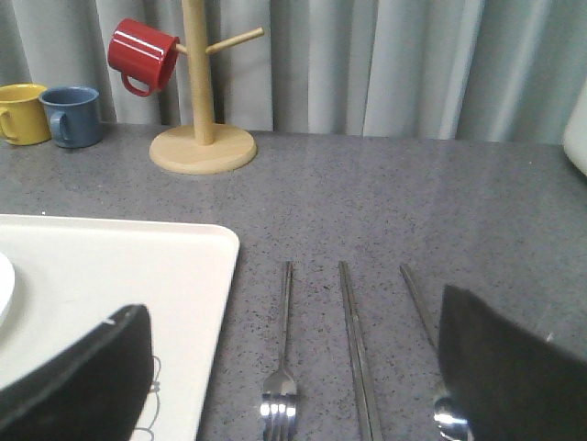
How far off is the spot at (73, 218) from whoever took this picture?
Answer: 18.8 in
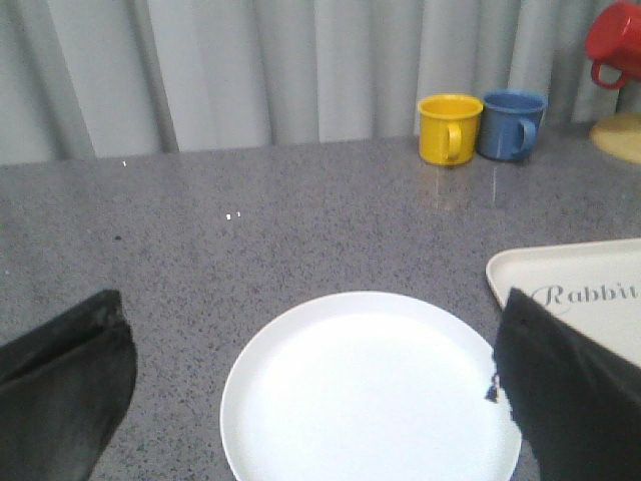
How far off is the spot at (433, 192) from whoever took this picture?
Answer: 21.7 in
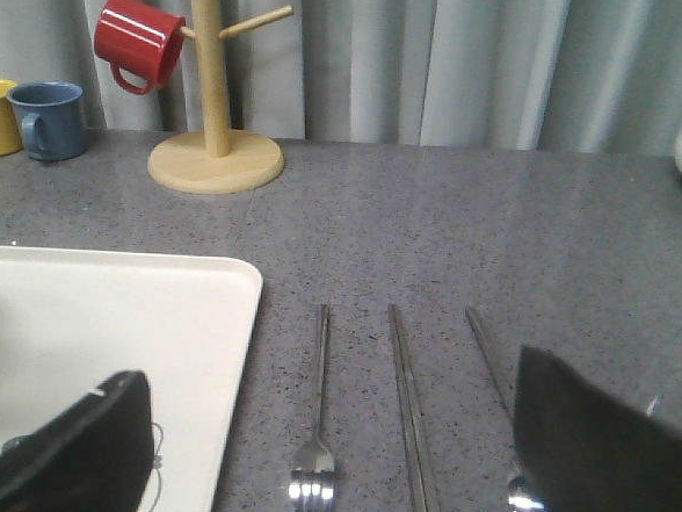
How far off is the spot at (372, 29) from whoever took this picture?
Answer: 25.0 in
